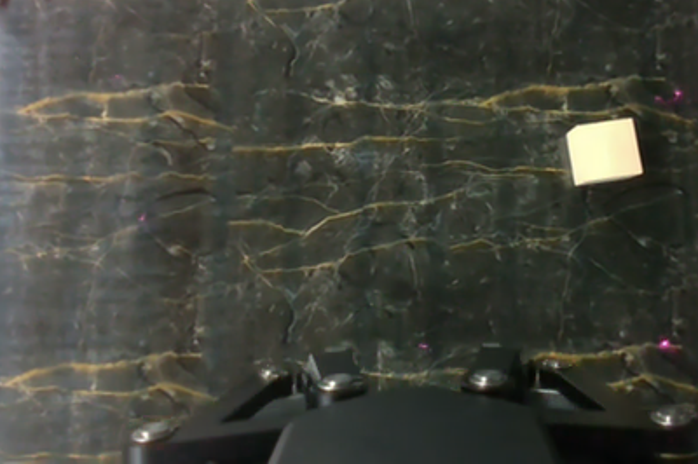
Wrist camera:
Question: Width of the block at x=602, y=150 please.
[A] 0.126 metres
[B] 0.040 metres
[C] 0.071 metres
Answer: B

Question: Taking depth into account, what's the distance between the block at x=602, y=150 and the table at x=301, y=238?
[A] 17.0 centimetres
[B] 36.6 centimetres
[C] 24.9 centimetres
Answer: A

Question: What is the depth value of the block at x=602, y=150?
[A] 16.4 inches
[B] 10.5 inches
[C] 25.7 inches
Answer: A

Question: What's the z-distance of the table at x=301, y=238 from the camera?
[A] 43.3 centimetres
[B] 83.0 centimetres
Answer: A

